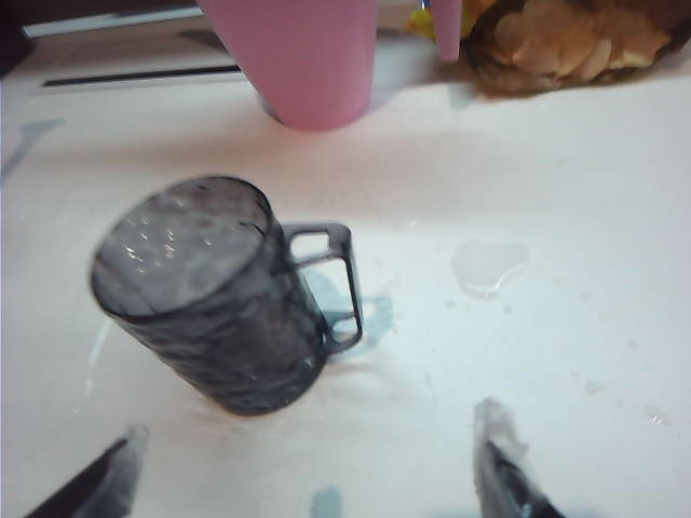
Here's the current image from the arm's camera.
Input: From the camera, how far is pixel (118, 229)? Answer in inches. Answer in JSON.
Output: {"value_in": 8.5}
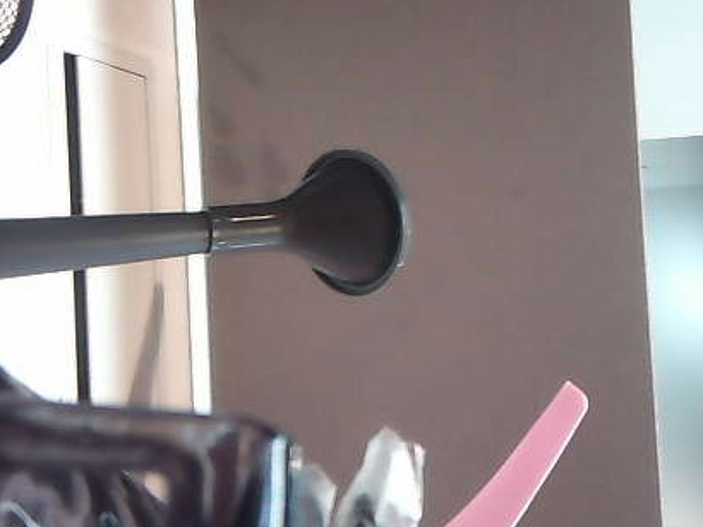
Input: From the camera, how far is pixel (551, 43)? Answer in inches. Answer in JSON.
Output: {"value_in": 21.4}
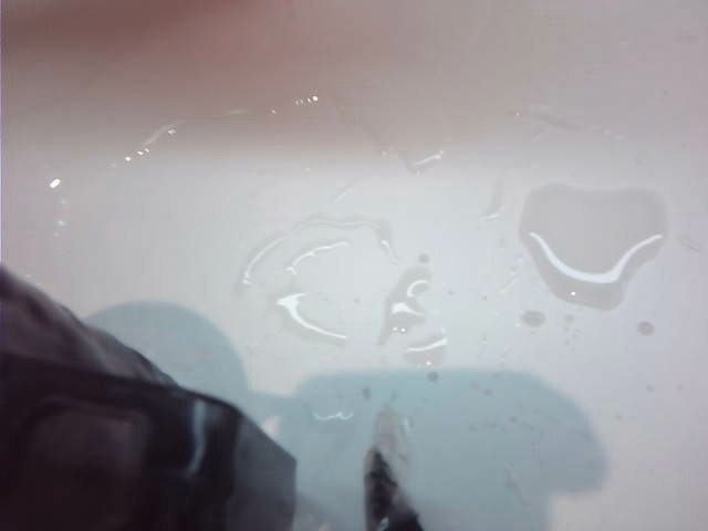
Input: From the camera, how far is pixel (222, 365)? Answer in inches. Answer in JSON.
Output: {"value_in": 6.0}
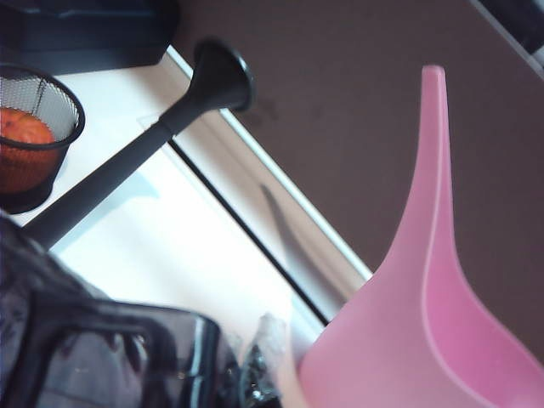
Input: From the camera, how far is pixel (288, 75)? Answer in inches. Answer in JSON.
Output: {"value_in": 21.3}
